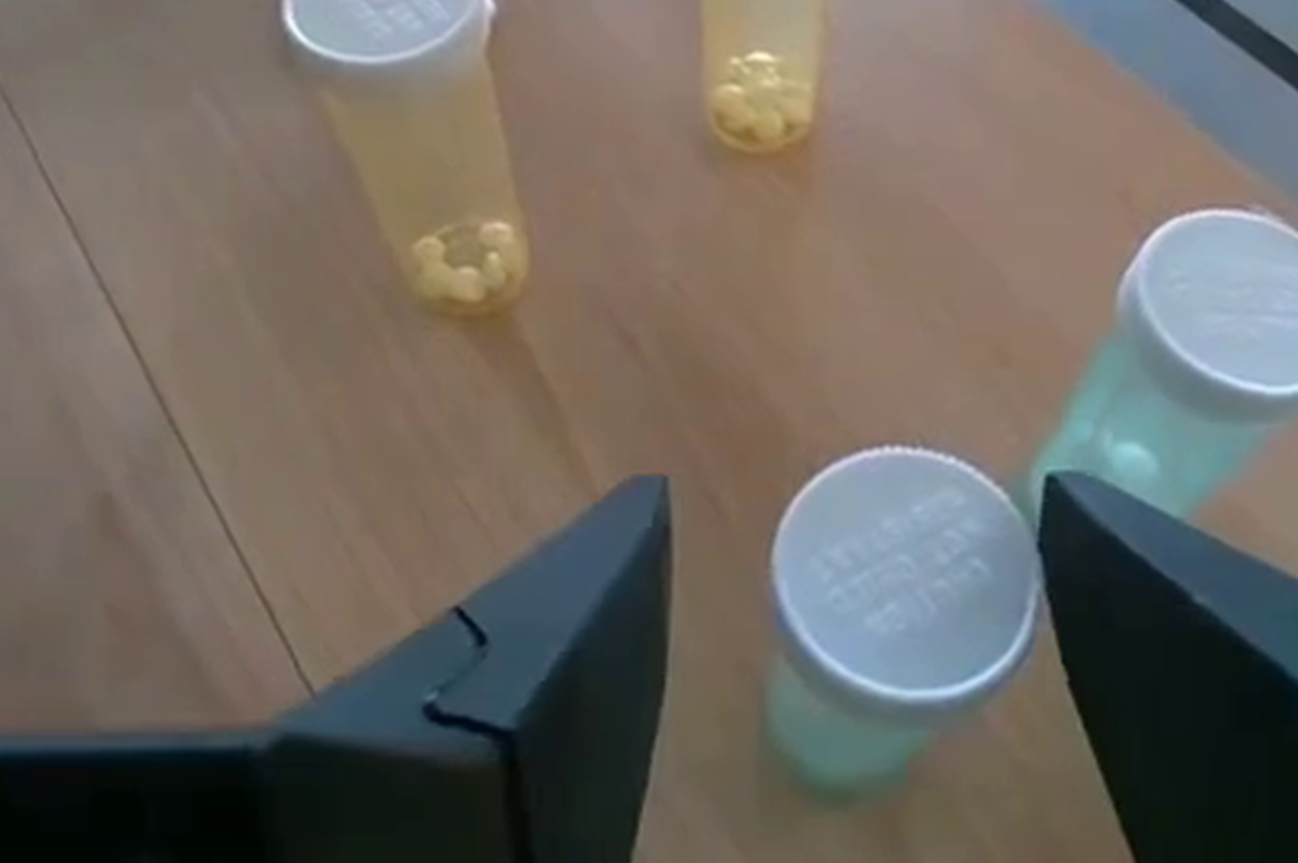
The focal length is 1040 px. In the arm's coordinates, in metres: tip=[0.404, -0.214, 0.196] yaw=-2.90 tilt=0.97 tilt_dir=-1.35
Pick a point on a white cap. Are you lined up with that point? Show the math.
White cap: at (906, 548)
Going straight down, the gripper lands at: (875, 512)
Error right in the image ≈ 0.002 m
Error up in the image ≈ -0.007 m
Image right, in the arm's axes = (cos(yaw), sin(yaw)) = (cos(-2.90), sin(-2.90)) = (-0.971, -0.239)
Image up, in the arm's axes = (-sin(yaw), cos(yaw)) = (0.239, -0.971)
Move = error right × image right + error up × image up = 0.002 × (-0.971, -0.239) + (-0.007) × (0.239, -0.971) = (-0.004, 0.006) m
New position = tip + move = (0.404, -0.214) + (-0.004, 0.006) = (0.400, -0.208) m
Distance to move = √((-0.004)² + 0.006²) = 0.007 m
Lined up (within 0.02 m)? 0.007 < 0.02, so yes
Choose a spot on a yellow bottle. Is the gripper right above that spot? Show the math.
Yellow bottle: at (388, 4)
Going straight down, the gripper lands at: (875, 512)
Error right in the image ≈ -0.064 m
Error up in the image ≈ 0.070 m
Image right, in the arm's axes = (cos(yaw), sin(yaw)) = (cos(-2.90), sin(-2.90)) = (-0.971, -0.239)
Image up, in the arm's axes = (-sin(yaw), cos(yaw)) = (0.239, -0.971)
Move = error right × image right + error up × image up = -0.064 × (-0.971, -0.239) + 0.070 × (0.239, -0.971) = (0.079, -0.053) m
New position = tip + move = (0.404, -0.214) + (0.079, -0.053) = (0.483, -0.267) m
Distance to move = √(0.079² + (-0.053)²) = 0.095 m
Lined up (within 0.02 m)? 0.095 ≥ 0.02, so no
